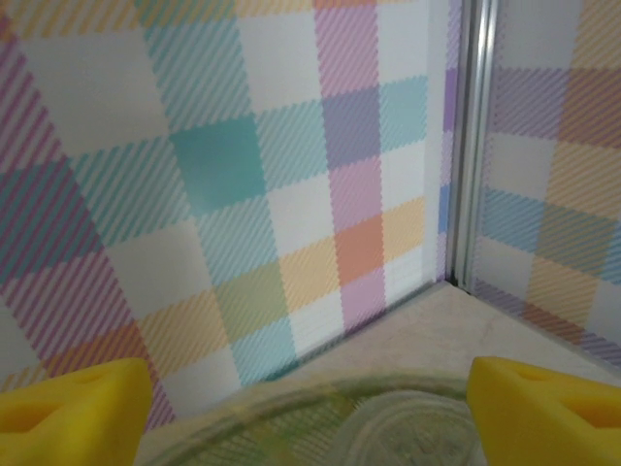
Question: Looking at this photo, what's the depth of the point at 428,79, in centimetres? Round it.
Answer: 51 cm

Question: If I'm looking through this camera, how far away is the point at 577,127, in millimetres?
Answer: 471 mm

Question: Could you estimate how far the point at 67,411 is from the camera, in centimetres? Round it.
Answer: 7 cm

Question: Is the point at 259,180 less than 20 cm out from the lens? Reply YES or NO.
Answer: NO

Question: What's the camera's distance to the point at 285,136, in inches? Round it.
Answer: 17 in

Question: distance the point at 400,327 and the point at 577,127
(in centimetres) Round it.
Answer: 35 cm

